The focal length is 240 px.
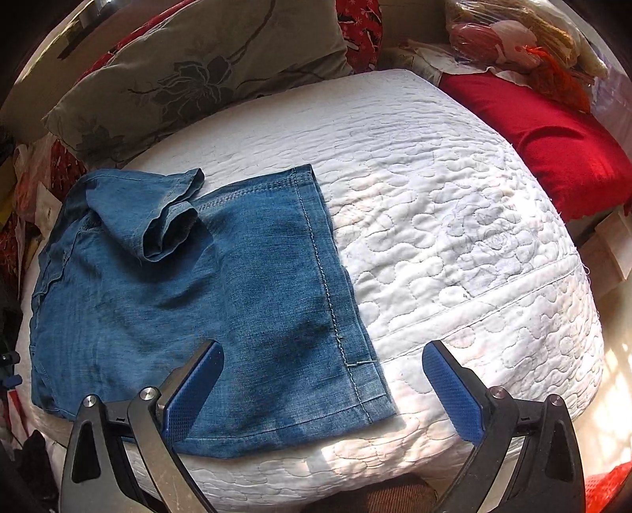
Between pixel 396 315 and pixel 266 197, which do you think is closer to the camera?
pixel 396 315

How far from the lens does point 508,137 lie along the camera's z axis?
0.267 m

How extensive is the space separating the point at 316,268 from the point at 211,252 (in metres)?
0.090

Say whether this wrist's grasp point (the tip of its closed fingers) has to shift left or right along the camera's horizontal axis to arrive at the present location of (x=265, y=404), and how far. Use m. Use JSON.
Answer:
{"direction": "left", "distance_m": 0.034}

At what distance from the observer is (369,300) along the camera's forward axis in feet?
0.513

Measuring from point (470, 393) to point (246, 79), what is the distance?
1.601 ft

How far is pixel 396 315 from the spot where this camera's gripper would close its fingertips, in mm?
51

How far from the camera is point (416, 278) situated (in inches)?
6.13

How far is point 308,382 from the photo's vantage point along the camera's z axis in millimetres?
131

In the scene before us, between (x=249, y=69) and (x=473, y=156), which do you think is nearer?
(x=473, y=156)

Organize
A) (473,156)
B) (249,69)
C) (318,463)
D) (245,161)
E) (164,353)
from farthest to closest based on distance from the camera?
(249,69), (245,161), (473,156), (164,353), (318,463)

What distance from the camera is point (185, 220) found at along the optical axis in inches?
7.15

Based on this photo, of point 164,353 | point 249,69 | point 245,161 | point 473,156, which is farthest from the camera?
point 249,69

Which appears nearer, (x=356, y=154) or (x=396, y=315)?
(x=396, y=315)

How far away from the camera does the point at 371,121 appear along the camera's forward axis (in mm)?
241

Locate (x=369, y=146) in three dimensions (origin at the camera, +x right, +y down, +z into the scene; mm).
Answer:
(48, -125, 219)

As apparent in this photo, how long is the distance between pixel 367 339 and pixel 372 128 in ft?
0.734

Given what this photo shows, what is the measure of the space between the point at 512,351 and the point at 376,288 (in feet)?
0.354

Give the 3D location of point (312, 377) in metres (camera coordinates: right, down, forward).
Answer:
(-0.006, 0.062, 0.133)

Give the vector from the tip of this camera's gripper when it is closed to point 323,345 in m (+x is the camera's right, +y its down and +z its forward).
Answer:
(0.000, 0.008, 0.011)

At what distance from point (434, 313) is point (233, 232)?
14.9cm

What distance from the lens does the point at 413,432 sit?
0.115 metres

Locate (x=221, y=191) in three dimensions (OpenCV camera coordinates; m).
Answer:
(-0.092, -0.073, 0.200)

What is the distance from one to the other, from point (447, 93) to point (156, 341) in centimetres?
64.1

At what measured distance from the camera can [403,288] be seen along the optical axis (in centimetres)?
15.5

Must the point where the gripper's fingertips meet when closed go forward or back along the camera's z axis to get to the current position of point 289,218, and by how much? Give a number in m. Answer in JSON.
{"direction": "forward", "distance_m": 0.040}

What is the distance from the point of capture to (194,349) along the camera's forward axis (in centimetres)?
14.9
